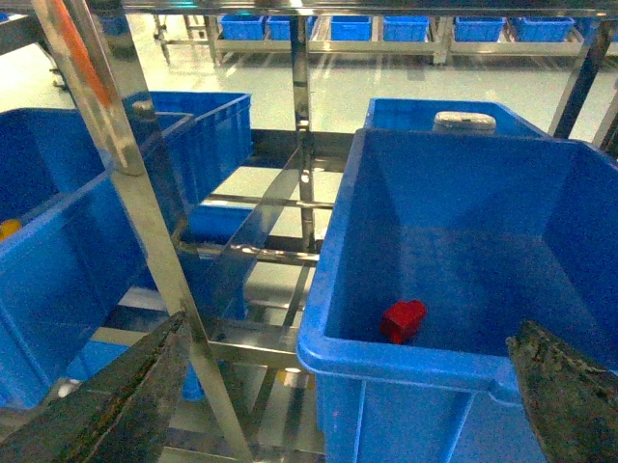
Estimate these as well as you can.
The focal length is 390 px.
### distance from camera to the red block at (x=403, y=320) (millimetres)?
around 450 mm

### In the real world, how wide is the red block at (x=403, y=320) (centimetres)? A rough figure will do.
around 6 cm

